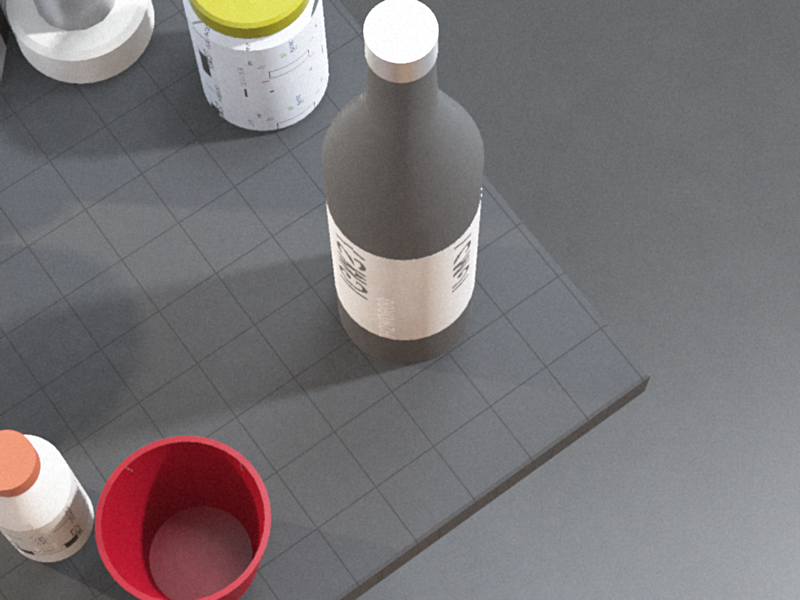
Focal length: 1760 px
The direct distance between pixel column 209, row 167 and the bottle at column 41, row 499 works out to 249 mm.
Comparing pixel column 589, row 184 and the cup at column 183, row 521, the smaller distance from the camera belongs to the cup at column 183, row 521.
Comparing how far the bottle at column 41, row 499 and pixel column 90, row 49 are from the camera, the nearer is the bottle at column 41, row 499.
